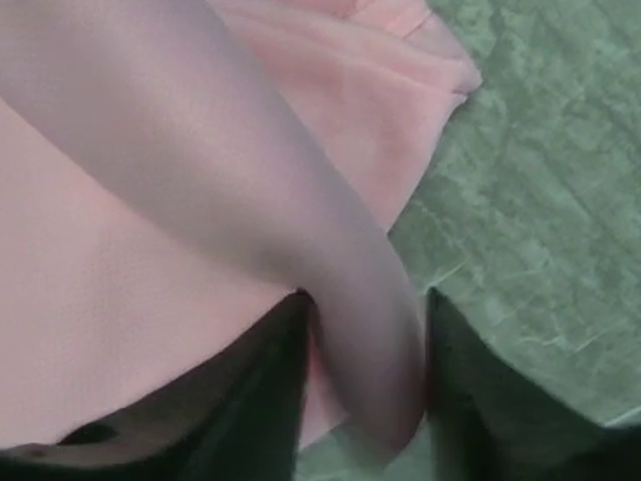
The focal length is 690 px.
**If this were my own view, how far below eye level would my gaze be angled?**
79°

